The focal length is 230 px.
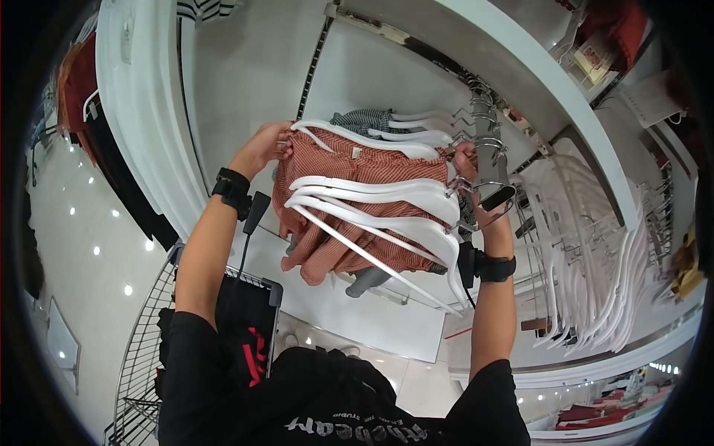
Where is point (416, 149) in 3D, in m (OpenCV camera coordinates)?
(0.073, -0.106, 0.316)

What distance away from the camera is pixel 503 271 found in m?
0.28

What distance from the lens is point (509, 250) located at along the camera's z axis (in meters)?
0.27

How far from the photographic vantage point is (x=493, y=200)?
0.18 metres

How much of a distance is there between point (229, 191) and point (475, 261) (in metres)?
0.37

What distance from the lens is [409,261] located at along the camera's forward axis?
48.8 centimetres

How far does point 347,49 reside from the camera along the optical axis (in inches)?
15.63

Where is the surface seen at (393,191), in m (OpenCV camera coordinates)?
(0.036, -0.040, 0.303)

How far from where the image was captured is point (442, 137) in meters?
0.35

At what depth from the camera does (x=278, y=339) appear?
1.13 meters

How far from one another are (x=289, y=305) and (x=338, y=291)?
0.908 feet

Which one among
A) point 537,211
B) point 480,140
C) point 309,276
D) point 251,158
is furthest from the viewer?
point 309,276

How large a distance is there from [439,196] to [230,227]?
0.29 m

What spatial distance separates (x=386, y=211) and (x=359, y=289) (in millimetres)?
424

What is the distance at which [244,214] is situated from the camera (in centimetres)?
31.3

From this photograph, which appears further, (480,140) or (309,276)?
(309,276)

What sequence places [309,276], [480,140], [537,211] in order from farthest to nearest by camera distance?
[309,276] → [537,211] → [480,140]

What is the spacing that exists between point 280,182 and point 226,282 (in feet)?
1.31

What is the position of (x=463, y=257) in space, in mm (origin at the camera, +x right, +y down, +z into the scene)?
(147, 54, 324)

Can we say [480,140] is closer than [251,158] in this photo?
Yes

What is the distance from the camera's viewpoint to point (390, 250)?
1.580 feet

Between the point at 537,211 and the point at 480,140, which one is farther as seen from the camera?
the point at 537,211

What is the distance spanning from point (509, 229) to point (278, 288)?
21.36 inches
